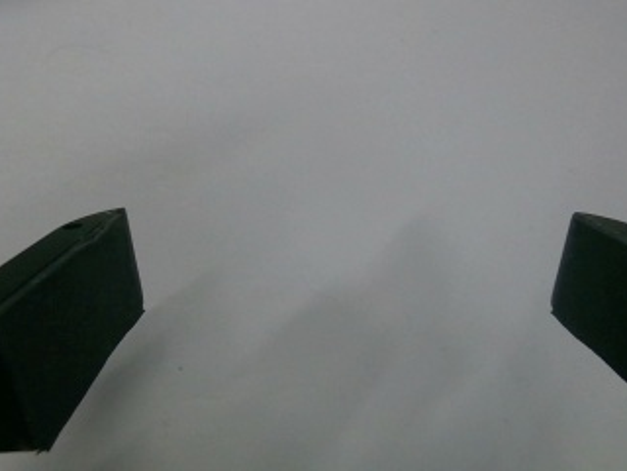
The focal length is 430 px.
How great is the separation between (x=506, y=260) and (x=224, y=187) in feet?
0.313

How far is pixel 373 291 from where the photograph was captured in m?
0.126

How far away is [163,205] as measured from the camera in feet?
0.414

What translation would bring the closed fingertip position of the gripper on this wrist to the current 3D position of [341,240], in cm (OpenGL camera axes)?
(-0.2, 0.1, -2.1)

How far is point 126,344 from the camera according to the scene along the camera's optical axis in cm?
10.6

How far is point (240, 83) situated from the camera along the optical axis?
0.509ft

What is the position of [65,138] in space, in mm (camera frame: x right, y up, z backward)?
(-76, 30, -130)

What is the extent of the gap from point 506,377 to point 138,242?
0.112 metres

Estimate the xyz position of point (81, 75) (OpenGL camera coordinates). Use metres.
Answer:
(-0.078, 0.054, -0.143)

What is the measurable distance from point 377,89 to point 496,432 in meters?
0.126

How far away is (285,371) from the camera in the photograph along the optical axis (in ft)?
0.361

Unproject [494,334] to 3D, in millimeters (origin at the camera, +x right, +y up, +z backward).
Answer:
(55, -30, -127)

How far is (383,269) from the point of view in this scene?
0.427 ft

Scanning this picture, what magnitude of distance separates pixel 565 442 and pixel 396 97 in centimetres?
12.9

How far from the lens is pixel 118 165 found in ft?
0.425

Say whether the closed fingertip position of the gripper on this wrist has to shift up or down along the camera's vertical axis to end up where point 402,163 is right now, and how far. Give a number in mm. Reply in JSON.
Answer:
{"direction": "up", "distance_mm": 28}

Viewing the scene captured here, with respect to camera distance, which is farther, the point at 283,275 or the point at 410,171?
the point at 410,171

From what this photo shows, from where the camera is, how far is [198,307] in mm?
114

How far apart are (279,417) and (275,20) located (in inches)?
5.96

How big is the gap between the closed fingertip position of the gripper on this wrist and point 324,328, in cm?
2.6

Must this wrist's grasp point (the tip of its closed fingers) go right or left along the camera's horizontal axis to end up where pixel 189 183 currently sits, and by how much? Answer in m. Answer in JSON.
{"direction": "left", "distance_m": 0.049}

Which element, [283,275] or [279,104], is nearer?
[283,275]

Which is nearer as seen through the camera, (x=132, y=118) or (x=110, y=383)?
(x=110, y=383)

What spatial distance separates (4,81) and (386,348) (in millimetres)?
145

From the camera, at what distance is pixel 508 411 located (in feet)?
0.382

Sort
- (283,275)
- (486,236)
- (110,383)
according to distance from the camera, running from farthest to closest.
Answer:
(486,236), (283,275), (110,383)

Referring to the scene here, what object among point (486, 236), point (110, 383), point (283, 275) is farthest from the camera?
point (486, 236)
